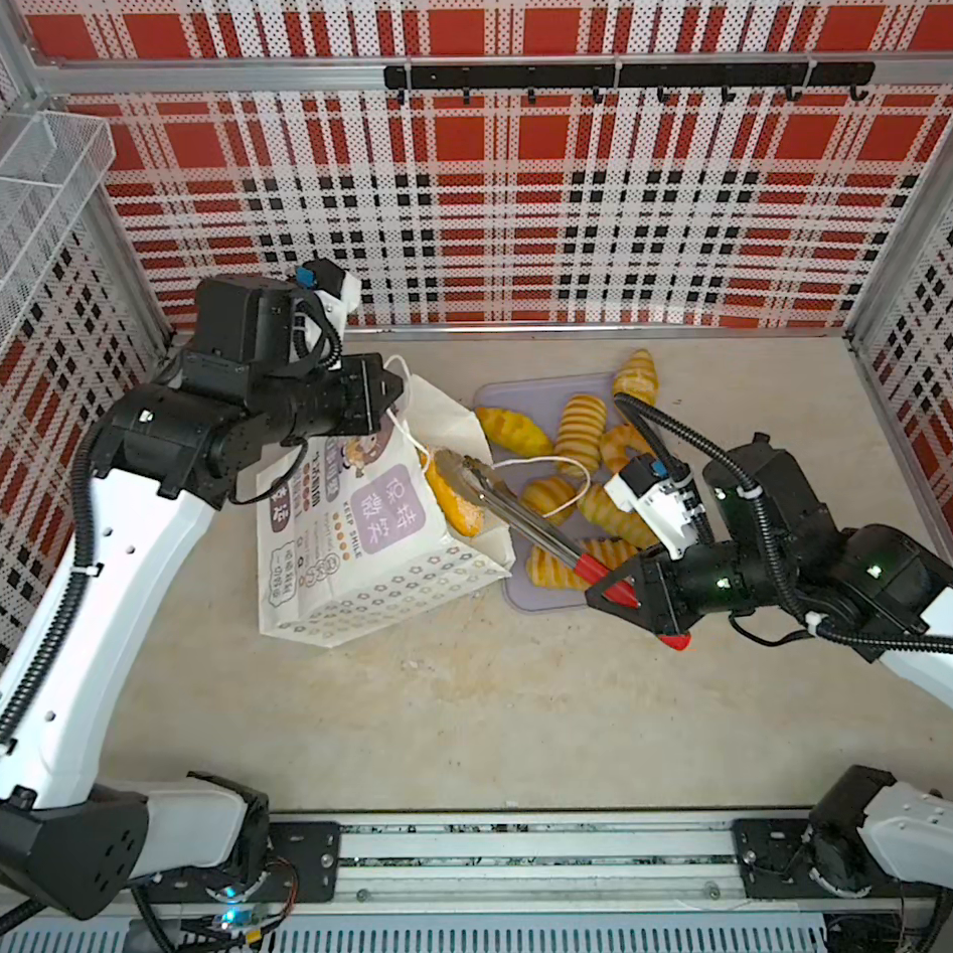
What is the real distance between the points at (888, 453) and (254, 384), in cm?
93.3
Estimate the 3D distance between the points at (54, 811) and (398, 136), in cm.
85.3
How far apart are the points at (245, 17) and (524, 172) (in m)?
0.411
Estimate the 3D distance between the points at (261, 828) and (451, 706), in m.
0.247
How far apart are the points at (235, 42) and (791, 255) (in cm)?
86.5
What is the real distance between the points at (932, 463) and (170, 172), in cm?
117.8
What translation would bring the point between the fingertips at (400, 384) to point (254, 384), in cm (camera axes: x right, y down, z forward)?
-8.8, 0.4, -16.1
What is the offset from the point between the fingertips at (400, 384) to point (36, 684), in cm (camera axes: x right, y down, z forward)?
-16.2, 16.9, -30.1
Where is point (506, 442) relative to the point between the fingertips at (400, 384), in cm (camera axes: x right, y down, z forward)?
11.4, 7.4, 36.9
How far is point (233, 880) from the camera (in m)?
0.678
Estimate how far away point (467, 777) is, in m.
0.814
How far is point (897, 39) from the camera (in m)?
0.902
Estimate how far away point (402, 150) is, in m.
1.026
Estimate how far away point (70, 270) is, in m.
1.027
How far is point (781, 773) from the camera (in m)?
0.809
